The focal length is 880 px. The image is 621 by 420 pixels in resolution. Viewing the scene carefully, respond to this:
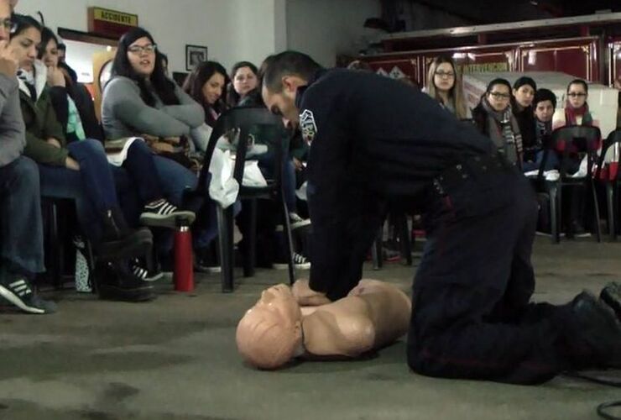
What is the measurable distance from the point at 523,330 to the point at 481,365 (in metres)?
0.11

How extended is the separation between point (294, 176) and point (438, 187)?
228 centimetres

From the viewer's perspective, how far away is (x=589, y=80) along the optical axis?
9664 millimetres

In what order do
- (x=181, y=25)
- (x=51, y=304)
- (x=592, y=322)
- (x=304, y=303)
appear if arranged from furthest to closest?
(x=181, y=25), (x=51, y=304), (x=304, y=303), (x=592, y=322)

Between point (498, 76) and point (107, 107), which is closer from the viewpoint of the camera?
point (107, 107)

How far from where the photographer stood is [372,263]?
4.39 meters

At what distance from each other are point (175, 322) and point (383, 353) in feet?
2.61

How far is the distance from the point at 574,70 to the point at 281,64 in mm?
8108

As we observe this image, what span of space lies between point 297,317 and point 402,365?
0.27 m

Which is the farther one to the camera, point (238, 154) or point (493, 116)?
point (493, 116)

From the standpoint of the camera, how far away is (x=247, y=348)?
2006mm

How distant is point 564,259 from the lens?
4.56 meters

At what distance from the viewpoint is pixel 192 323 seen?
2.71 m

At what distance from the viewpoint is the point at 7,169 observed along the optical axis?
295 cm

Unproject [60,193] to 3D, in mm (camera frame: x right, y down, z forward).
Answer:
(-914, -60, 3217)

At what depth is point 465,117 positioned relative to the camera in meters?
5.18

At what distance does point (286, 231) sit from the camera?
12.0ft

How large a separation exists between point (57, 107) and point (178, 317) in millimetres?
1172

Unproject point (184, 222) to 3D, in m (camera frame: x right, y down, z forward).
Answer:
(-0.50, 0.05, 3.46)

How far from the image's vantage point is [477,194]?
1912 mm

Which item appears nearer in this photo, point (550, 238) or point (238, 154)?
point (238, 154)

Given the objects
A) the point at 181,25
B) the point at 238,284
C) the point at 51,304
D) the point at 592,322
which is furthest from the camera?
the point at 181,25

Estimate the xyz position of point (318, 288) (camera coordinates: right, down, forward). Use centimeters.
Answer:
(2, 19, 213)
